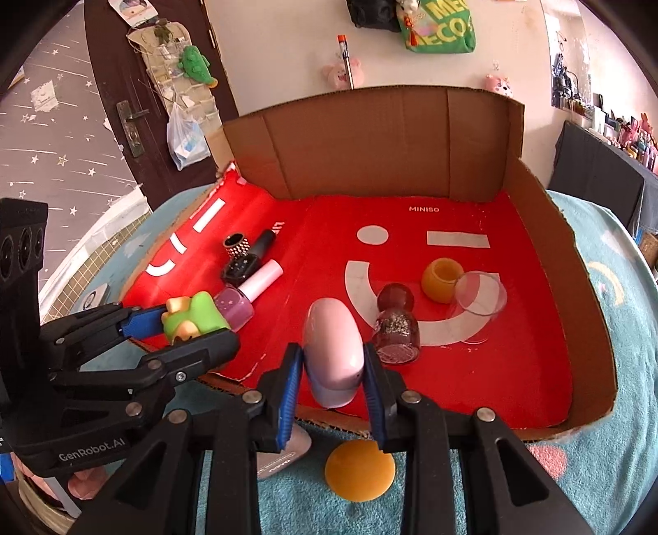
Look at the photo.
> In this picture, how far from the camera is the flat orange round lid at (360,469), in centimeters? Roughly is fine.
Somewhere near 11cm.
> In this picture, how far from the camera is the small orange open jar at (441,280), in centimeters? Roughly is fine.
Somewhere near 17cm.
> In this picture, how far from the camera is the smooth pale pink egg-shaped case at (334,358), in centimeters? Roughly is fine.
Somewhere near 10cm.
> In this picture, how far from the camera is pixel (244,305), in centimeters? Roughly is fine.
Somewhere near 20cm.
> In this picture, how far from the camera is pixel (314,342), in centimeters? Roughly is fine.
Somewhere near 11cm.
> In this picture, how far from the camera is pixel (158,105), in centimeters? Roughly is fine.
Somewhere near 67cm.
